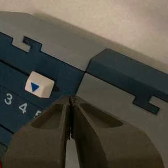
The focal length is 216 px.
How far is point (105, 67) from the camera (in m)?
0.144
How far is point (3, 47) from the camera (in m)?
0.172
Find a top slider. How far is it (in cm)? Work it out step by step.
Pixel: (39, 84)
Edge pixels: (27, 79), (51, 91)
Span in pixels = √((51 − 27)² + (91 − 79)²) = 27 px
Actual span ≈ 2.0 cm
Depth = focal length × actual span / span in pixels = 216 × 2.0 / 27 = 16.0 cm
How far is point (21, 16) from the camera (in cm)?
21.0
